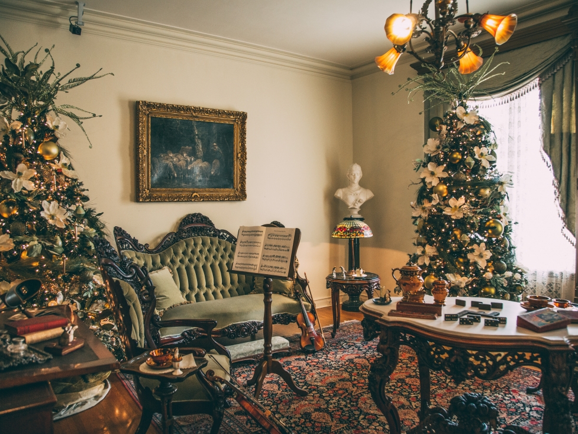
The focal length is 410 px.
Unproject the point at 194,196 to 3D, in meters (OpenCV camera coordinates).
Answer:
(-1.11, -0.24, 4.80)

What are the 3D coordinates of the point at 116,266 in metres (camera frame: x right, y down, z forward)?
(-1.26, 0.36, 2.98)

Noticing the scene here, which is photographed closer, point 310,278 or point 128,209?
point 128,209

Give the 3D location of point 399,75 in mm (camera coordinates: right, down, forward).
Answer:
(1464, -1886, 5538)

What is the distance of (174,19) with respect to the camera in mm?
4344

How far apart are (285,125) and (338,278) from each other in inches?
88.4

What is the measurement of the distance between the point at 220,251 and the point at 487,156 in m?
2.97

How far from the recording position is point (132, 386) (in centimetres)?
334

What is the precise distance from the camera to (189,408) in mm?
2215

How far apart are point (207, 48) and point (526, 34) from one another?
3446mm

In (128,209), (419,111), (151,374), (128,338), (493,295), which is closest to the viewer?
(151,374)

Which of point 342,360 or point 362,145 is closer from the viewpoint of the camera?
point 342,360

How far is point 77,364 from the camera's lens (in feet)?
4.72

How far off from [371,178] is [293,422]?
12.9 feet

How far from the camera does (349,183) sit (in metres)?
5.70

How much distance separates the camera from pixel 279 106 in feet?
18.1

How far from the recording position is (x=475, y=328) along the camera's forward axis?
2290mm

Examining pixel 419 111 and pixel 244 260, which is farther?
pixel 419 111

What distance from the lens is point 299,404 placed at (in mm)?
3000

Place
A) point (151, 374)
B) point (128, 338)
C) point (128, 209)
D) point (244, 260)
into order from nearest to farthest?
1. point (151, 374)
2. point (128, 338)
3. point (244, 260)
4. point (128, 209)

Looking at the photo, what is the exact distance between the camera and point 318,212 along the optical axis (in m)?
5.94

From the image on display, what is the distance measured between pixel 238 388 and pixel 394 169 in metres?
4.05

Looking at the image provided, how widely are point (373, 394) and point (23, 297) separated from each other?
199 cm
